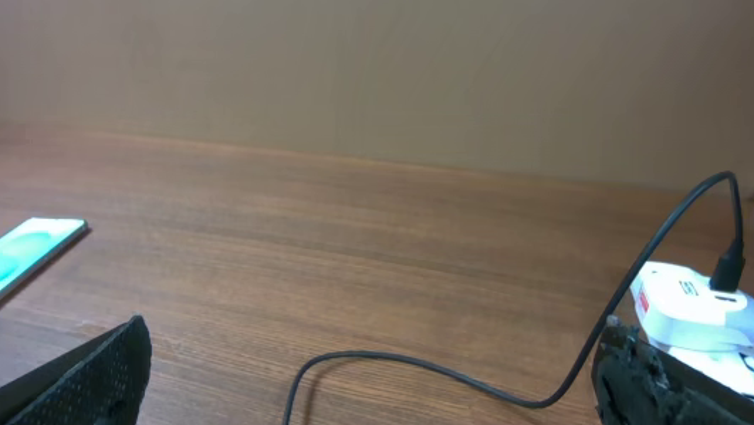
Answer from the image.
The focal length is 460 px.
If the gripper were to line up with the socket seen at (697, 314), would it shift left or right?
right
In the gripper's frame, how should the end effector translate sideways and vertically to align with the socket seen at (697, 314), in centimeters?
right by 20.8 centimeters, down by 13.1 centimeters
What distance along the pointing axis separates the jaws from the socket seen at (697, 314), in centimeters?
about 16.0 centimeters
